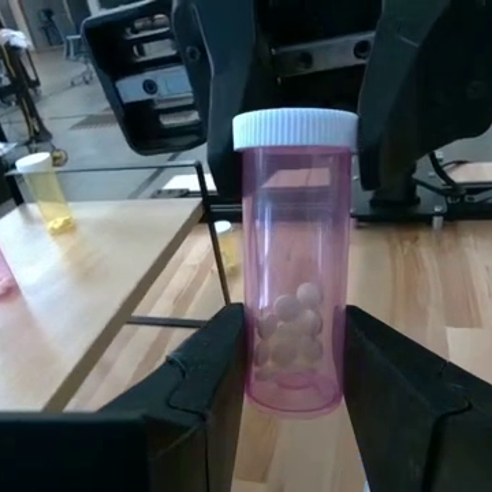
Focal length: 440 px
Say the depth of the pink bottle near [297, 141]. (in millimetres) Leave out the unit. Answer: 86
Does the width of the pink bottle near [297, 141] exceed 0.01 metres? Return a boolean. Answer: true
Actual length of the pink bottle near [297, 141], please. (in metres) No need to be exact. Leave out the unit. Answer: 0.06
